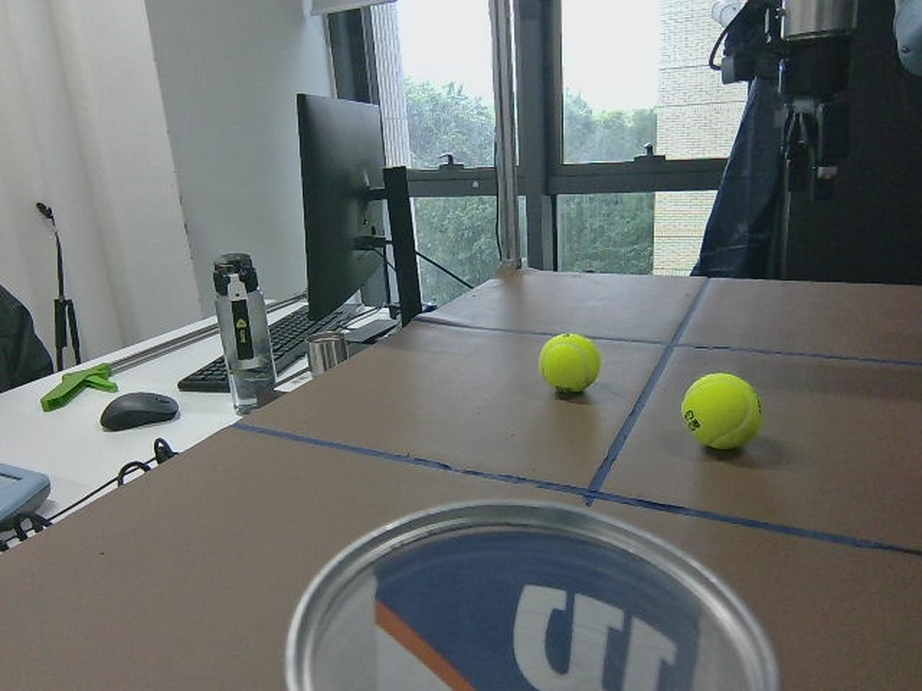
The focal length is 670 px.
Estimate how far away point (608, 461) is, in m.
0.604
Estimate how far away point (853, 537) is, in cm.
47.2
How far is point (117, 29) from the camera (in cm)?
215.7
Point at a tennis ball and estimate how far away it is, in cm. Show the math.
Position in the image: (722, 409)
Edge pixels: (682, 411), (759, 411)
Span in pixels = 759 − 682 = 77 px
True span ≈ 6.5 cm
Depth = focal length × true span ÷ span in pixels = 670 × 6.5 ÷ 77 = 56.6 cm
